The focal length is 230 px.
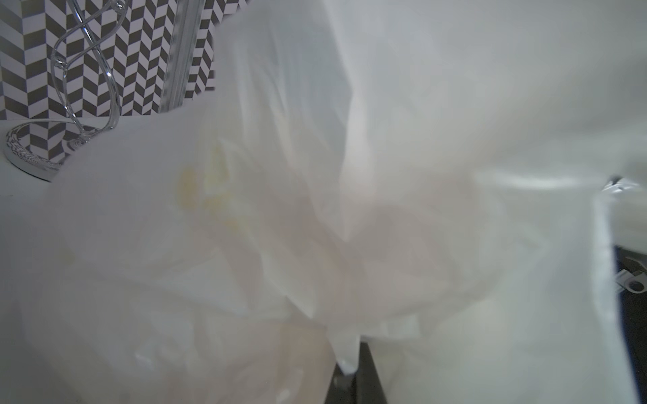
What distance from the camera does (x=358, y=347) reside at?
0.09 meters

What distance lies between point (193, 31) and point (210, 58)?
0.05 meters

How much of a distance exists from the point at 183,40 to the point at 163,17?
42mm

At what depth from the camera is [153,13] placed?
16.65 inches

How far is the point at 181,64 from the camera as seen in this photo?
496 mm

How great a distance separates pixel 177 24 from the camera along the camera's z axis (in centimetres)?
46.2

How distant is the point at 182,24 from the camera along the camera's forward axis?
46.5 centimetres

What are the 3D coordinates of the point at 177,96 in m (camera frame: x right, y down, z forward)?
(-0.375, -0.255, 0.525)

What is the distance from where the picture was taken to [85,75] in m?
0.38

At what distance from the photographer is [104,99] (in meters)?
0.42

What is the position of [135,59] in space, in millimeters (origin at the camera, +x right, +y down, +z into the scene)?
(-393, -280, 437)

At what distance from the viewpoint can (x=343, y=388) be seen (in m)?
0.07

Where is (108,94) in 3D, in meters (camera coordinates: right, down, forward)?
(-0.431, -0.209, 0.422)

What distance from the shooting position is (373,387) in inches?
2.56
